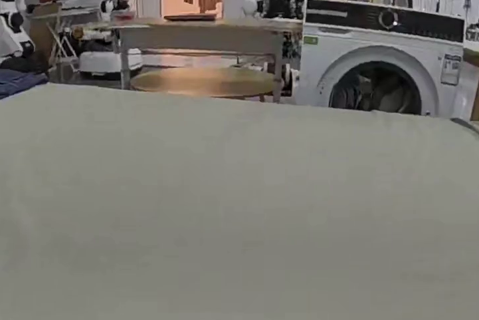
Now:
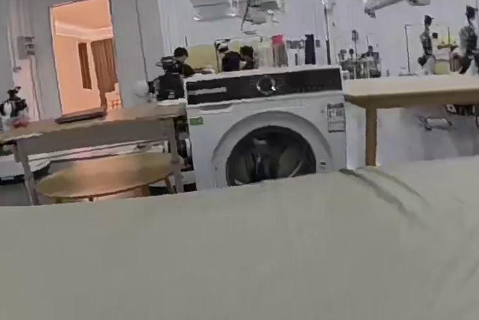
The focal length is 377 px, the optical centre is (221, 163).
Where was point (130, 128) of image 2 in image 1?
[238, 37]
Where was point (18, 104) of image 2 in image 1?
[120, 4]
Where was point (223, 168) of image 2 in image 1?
[327, 95]
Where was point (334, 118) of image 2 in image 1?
[449, 70]
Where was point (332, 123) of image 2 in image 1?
[446, 74]
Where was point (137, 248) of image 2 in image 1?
[244, 142]
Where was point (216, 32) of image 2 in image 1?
out of view
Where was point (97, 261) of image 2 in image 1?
[200, 146]
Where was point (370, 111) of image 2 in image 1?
out of view
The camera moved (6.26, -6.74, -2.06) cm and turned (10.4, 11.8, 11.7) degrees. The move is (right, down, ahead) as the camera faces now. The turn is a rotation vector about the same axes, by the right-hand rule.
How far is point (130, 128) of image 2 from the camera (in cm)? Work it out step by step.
In image 1: (238, 37)
Lens distortion: too large to triangulate
Estimated depth ≈ 152.2 cm
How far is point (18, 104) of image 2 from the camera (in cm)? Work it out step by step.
In image 1: (120, 4)
Lens distortion: too large to triangulate
Estimated depth ≈ 353.0 cm
